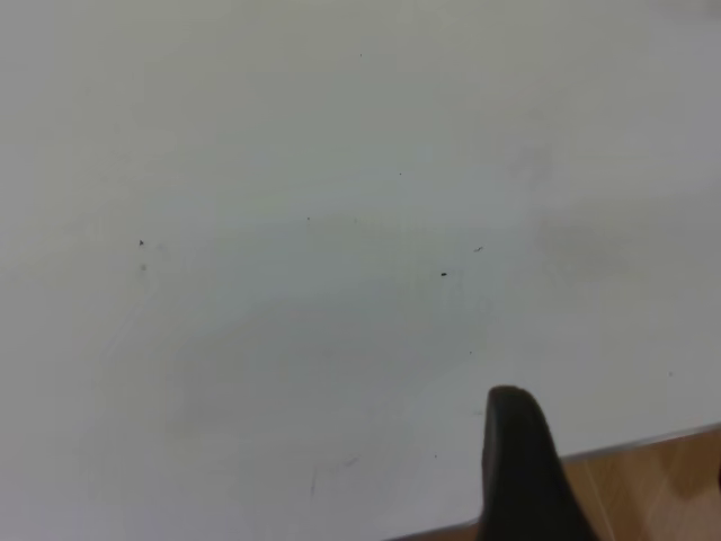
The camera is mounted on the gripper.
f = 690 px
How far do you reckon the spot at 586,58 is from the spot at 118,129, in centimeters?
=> 37.0 centimeters.
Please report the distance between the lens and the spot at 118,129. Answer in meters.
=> 0.532 meters.
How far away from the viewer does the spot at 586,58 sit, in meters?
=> 0.553 meters.
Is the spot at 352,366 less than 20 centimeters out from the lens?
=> No.
